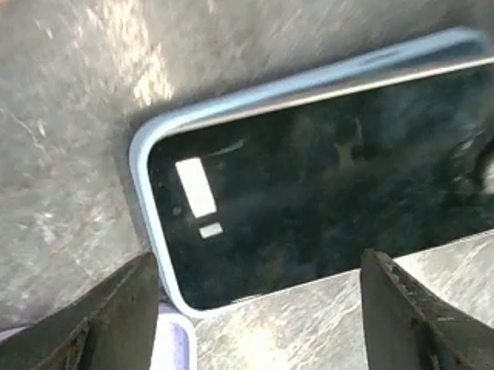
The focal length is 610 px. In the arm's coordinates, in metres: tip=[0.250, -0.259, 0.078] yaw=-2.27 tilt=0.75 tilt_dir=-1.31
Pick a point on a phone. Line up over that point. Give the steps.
Phone: pixel (265, 195)
Where the gripper would land: (175, 204)
Gap right in the image ≈ 0.033 m
Gap up in the image ≈ -0.001 m
Image right, in the arm's axes = (cos(yaw), sin(yaw)) = (cos(-2.27), sin(-2.27)) = (-0.644, -0.765)
Image up, in the arm's axes = (-sin(yaw), cos(yaw)) = (0.765, -0.644)
Move = gap right * image right + gap up * image up = 0.033 * (-0.644, -0.765) + (-0.001) * (0.765, -0.644) = (-0.022, -0.025) m
Goal = tip + move = (0.250, -0.259) + (-0.022, -0.025) = (0.228, -0.284) m
Distance to move = sqrt((-0.022)^2 + (-0.025)^2) = 0.033 m
Lined up to begin with (within 0.02 m)? 0.033 >= 0.02, so no
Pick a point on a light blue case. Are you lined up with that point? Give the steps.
Light blue case: pixel (460, 43)
Where the gripper would land: (175, 204)
Gap right in the image ≈ 0.124 m
Gap up in the image ≈ 0.050 m
Image right, in the arm's axes = (cos(yaw), sin(yaw)) = (cos(-2.27), sin(-2.27)) = (-0.644, -0.765)
Image up, in the arm's axes = (-sin(yaw), cos(yaw)) = (0.765, -0.644)
Move = gap right * image right + gap up * image up = 0.124 * (-0.644, -0.765) + 0.050 * (0.765, -0.644) = (-0.042, -0.127) m
Goal = tip + move = (0.250, -0.259) + (-0.042, -0.127) = (0.208, -0.386) m
Distance to move = sqrt((-0.042)^2 + (-0.127)^2) = 0.134 m
Lined up (within 0.02 m)? 0.134 >= 0.02, so no
